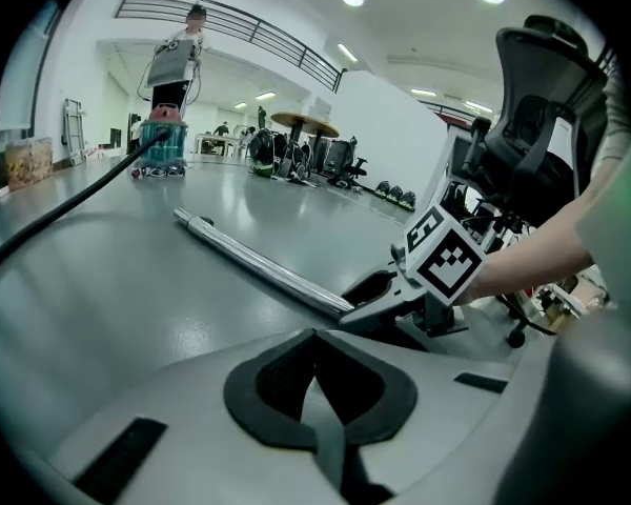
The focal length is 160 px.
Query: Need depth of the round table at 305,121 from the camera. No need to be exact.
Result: ~1.6 m
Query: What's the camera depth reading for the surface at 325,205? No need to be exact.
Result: ~0.9 m
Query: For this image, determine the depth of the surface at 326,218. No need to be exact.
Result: ~0.7 m
